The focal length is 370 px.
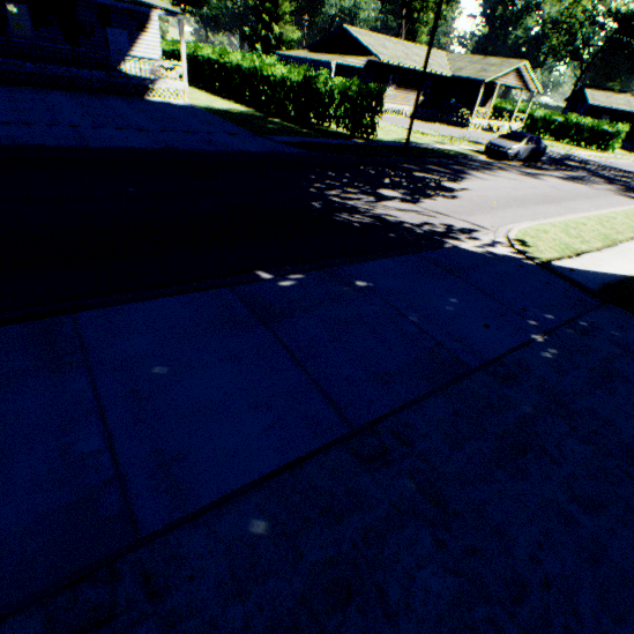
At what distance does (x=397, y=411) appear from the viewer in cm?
421

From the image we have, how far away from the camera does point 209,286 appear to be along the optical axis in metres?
5.91

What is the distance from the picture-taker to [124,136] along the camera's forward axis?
13.4 meters

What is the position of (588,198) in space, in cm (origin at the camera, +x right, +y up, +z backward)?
(1269, 555, -1674)

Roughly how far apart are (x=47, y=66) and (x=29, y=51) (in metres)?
5.00

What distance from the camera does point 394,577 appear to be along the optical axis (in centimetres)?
280

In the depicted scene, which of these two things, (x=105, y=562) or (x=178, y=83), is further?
(x=178, y=83)

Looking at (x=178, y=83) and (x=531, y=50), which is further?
(x=531, y=50)

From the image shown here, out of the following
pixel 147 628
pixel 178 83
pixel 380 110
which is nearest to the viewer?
pixel 147 628

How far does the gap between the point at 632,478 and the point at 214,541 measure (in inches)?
169

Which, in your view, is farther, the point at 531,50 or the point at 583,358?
the point at 531,50

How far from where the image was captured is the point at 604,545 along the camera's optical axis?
3.18 m

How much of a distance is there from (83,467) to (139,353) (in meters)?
1.47

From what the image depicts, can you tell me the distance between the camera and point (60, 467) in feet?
10.5

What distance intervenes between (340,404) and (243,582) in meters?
1.94

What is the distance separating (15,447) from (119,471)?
0.93 meters

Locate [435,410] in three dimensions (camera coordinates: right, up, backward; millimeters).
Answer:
(1421, -1109, -4312)

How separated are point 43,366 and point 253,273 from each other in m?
3.28

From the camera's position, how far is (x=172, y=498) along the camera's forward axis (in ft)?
10.2

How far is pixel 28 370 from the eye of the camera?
4.03 meters

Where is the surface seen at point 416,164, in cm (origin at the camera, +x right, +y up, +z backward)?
(480, 730, -1757)

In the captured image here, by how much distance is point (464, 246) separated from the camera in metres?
9.01

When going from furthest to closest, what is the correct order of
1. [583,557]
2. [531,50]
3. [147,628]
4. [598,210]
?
[531,50]
[598,210]
[583,557]
[147,628]
